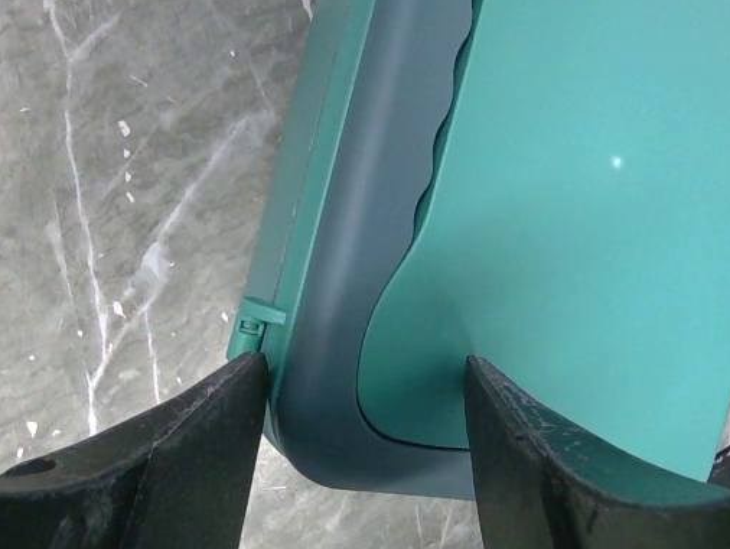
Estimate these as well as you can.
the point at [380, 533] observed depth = 12.6 inches.
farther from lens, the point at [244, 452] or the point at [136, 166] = The point at [136, 166].
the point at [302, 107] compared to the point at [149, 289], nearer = The point at [302, 107].
